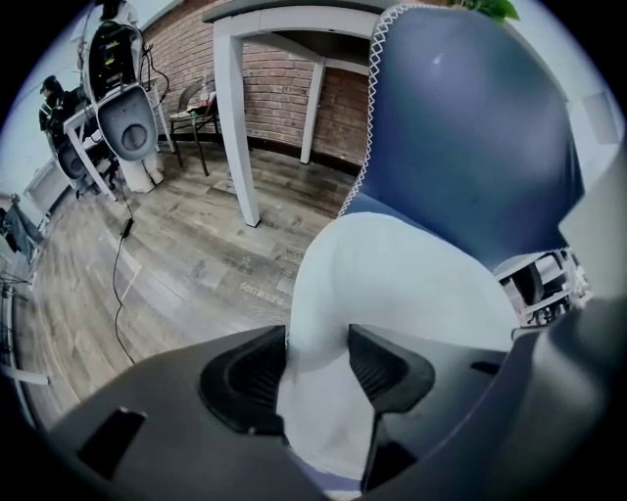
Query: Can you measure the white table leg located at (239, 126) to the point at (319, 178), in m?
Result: 0.723
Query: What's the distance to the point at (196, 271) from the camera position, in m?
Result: 0.517
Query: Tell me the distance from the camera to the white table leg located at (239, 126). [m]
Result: 0.310
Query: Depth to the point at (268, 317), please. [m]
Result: 0.496
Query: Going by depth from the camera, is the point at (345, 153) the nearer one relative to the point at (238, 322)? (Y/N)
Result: N
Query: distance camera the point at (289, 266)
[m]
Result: 0.611
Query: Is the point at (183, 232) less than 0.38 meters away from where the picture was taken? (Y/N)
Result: N
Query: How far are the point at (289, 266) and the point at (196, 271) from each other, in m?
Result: 0.399
